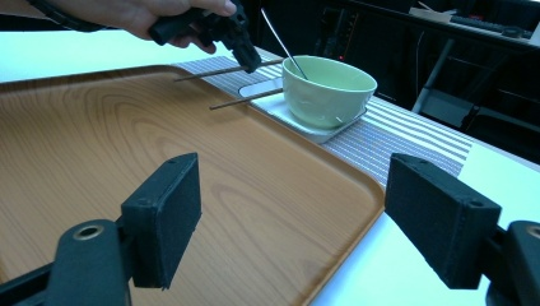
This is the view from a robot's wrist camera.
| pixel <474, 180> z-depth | 322 mm |
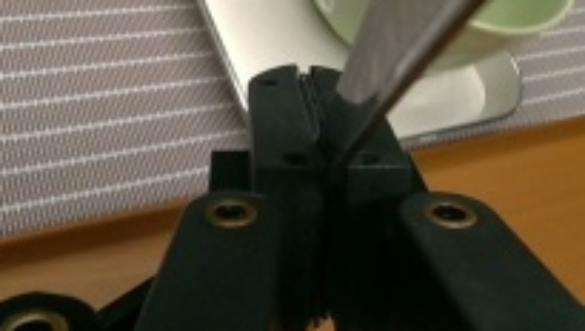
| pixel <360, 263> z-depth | 87 mm |
